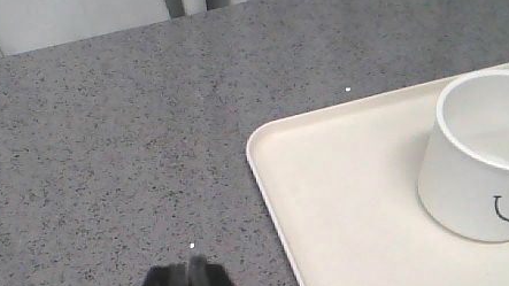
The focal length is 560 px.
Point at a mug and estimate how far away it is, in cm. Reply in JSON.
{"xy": [485, 183], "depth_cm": 35.5}
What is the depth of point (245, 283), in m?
0.41
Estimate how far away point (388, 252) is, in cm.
41.1
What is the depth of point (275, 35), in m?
0.59
